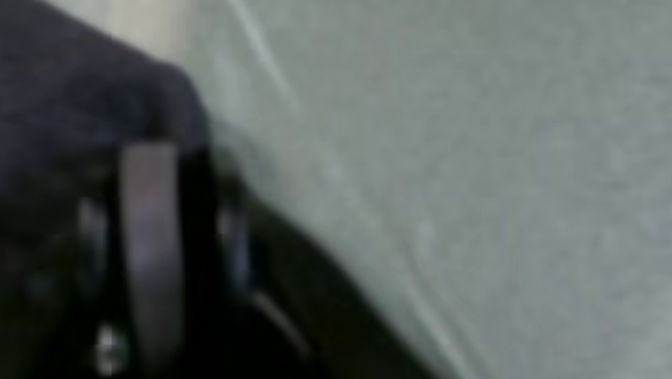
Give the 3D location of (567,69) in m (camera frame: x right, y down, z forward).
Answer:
(0.044, -0.023, 0.140)

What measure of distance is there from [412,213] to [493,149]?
0.80 inches

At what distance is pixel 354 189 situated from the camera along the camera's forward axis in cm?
12.6

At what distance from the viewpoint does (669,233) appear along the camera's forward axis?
13.3 centimetres

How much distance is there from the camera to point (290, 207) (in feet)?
0.40

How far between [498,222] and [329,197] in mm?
32

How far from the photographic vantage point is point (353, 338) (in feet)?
0.25

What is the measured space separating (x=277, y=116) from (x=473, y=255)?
0.149 feet

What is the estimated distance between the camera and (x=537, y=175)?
0.435 feet

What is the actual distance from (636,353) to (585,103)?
0.157 feet

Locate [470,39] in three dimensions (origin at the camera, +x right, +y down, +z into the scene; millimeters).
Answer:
(25, -29, 139)

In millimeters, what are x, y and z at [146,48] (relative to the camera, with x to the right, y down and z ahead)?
(-38, -29, 126)

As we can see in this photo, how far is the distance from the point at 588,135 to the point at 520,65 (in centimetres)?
1.9

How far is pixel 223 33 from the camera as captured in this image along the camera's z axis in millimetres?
131

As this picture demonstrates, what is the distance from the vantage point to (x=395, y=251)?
0.407 ft

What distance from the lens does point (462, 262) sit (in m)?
0.12

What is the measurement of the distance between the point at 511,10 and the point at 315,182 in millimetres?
53

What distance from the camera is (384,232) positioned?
12.5cm
